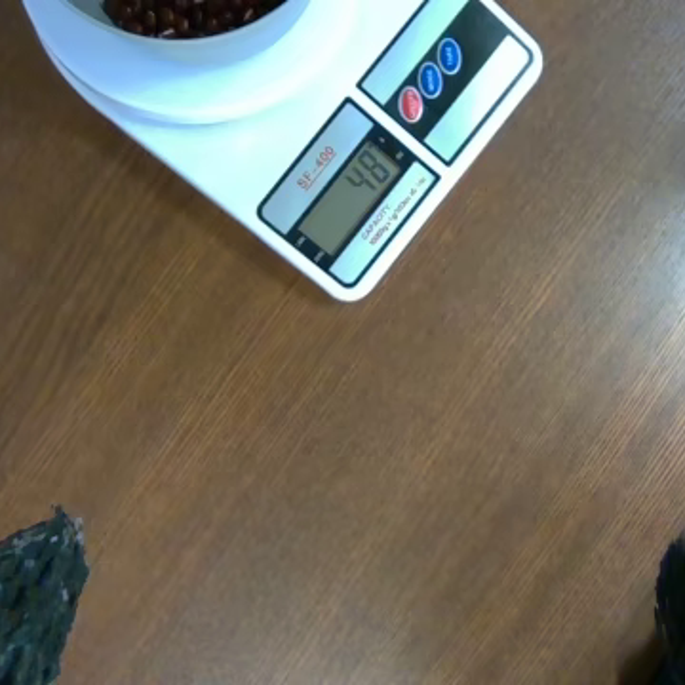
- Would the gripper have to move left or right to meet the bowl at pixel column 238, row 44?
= left
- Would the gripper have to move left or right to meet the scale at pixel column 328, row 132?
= left
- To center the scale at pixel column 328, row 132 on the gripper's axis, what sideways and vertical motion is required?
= 2.4 centimeters left, 3.5 centimeters up.
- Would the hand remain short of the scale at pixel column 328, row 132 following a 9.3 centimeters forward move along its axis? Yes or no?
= Yes.
